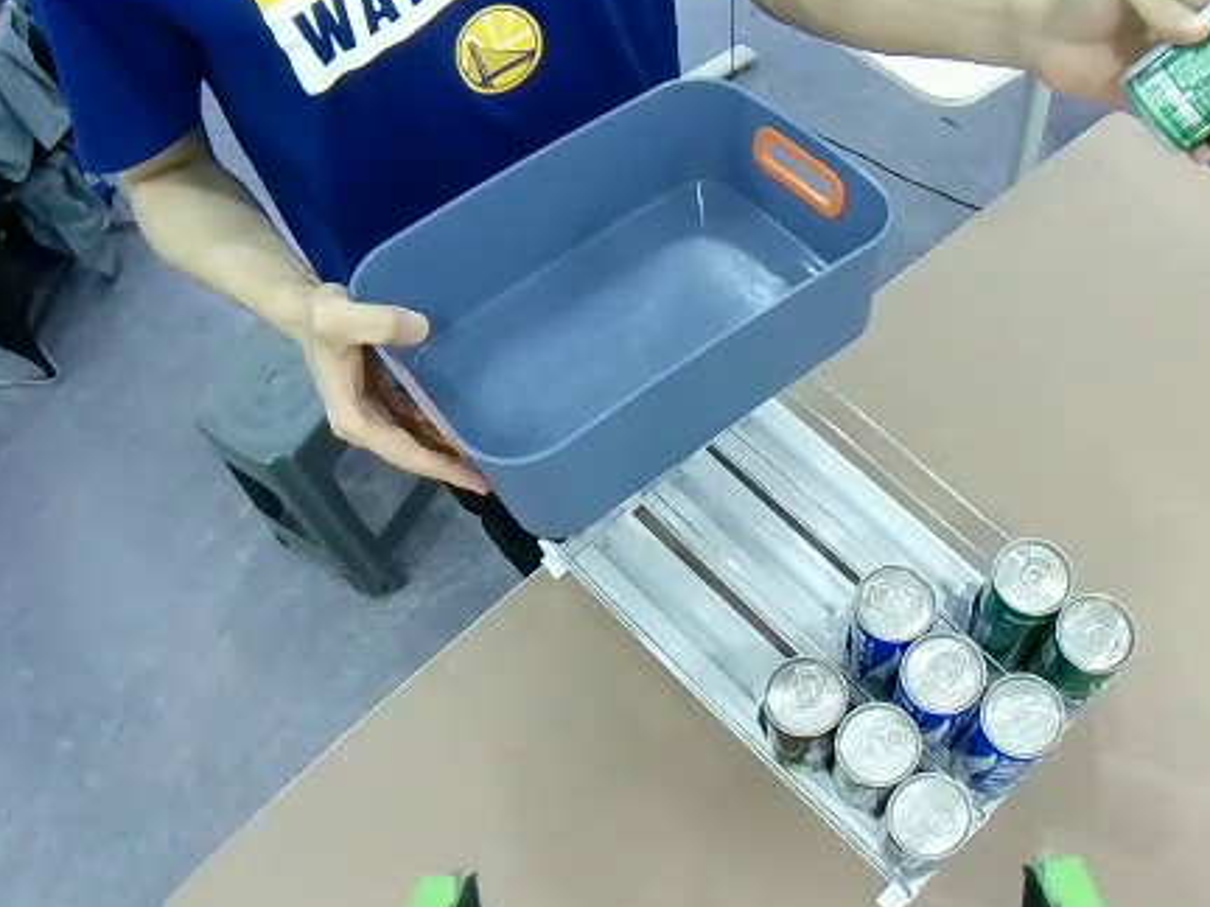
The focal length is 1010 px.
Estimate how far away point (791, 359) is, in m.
0.577
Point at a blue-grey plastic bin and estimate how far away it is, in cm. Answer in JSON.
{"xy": [673, 261], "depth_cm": 65.3}
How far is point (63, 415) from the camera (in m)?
1.963
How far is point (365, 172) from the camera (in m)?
0.613
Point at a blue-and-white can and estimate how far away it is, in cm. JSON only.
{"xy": [1020, 718], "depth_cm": 57.9}
